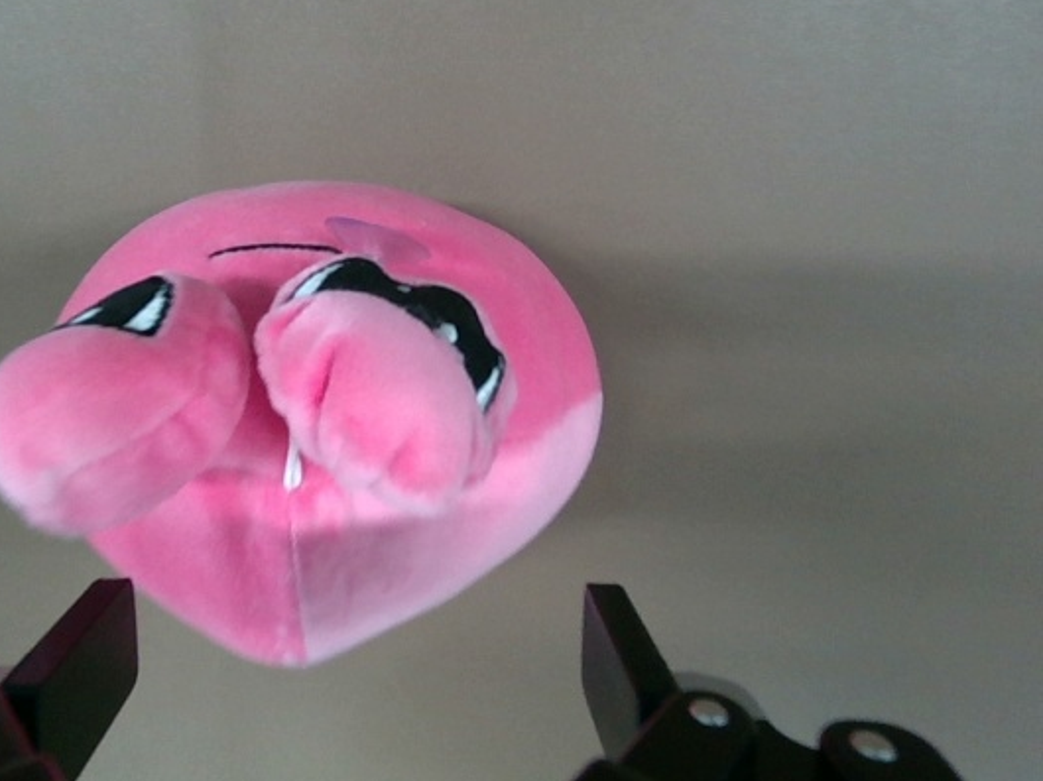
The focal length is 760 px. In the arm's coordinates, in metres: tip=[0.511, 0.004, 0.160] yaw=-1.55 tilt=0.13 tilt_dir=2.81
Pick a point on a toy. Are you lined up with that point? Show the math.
Toy: at (309, 402)
Where the gripper would land: (377, 542)
Offset right in the image ≈ -0.009 m
Offset up in the image ≈ 0.050 m
Image right, in the arm's axes = (cos(yaw), sin(yaw)) = (cos(-1.55), sin(-1.55)) = (0.021, -1.000)
Image up, in the arm's axes = (-sin(yaw), cos(yaw)) = (1.000, 0.021)
Move = offset right × image right + offset up × image up = -0.009 × (0.021, -1.000) + 0.050 × (1.000, 0.021) = (0.050, 0.010) m
Target = tip + move = (0.511, 0.004) + (0.050, 0.010) = (0.561, 0.014) m
Distance to move = √(0.050² + 0.010²) = 0.051 m
Lined up (within 0.02 m)? 0.051 ≥ 0.02, so no
